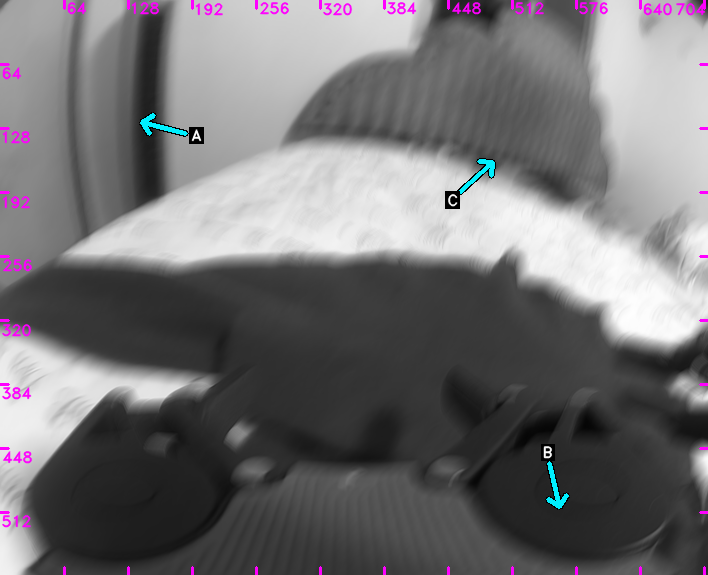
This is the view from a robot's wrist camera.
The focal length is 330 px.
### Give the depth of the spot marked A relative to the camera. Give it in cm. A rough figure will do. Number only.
61

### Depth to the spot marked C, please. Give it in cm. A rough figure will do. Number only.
122

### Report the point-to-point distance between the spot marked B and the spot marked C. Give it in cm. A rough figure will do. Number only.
143

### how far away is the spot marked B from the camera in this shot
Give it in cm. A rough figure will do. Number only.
4

